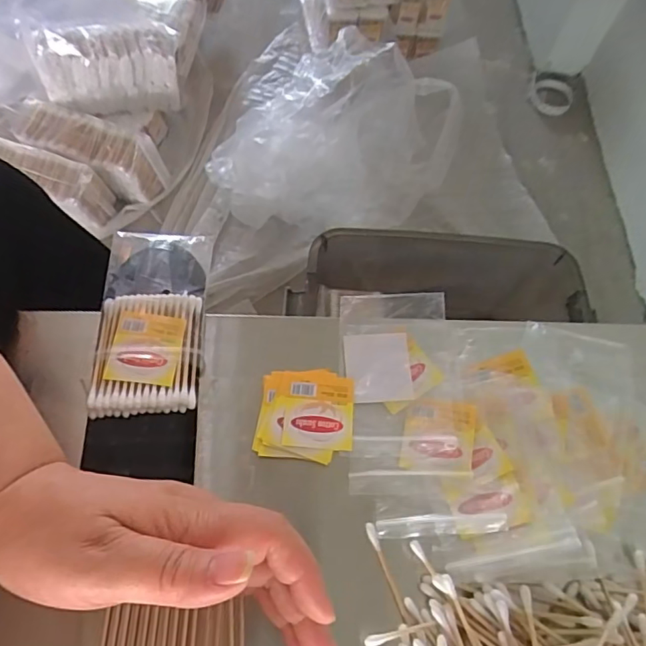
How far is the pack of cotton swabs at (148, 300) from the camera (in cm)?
31.8
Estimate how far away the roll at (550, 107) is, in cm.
107.8
